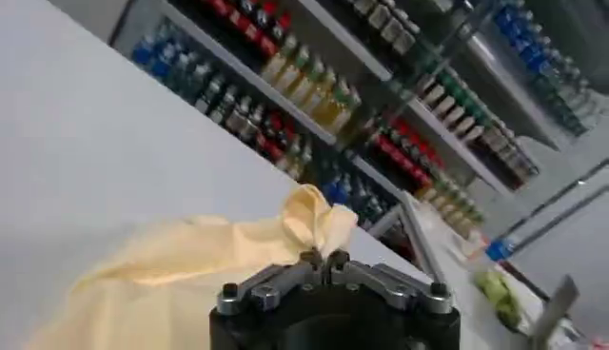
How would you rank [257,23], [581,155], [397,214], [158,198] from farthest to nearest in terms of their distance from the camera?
1. [581,155]
2. [397,214]
3. [257,23]
4. [158,198]

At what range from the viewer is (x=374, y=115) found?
130.4cm

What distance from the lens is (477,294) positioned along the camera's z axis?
3.366ft

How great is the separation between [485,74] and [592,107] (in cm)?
54.0

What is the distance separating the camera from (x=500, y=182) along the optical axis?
161.1cm

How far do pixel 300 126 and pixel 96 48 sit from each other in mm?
1122

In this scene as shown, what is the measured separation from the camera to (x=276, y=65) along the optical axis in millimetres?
1280

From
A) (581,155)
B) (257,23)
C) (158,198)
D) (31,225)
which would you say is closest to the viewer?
(31,225)

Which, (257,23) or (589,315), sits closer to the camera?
(257,23)

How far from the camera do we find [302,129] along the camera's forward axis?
5.228ft

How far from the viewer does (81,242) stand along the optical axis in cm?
27.5

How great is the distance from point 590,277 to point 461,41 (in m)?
3.039

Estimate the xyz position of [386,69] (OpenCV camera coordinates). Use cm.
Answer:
(34.5, -46.4, 132.9)

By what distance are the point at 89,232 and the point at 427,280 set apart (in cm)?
74.5

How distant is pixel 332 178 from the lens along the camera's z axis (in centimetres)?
145.7

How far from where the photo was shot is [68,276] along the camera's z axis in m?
0.249

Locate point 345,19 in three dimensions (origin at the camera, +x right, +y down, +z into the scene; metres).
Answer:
(0.163, -0.643, 1.259)

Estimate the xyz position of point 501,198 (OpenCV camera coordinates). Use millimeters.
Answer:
(1105, 107, 1755)

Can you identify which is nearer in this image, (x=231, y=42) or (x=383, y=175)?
(x=231, y=42)

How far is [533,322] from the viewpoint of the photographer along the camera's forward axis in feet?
4.176

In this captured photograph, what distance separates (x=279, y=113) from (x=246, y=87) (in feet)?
0.683

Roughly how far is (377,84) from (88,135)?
1.270 meters

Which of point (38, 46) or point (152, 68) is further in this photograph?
point (152, 68)
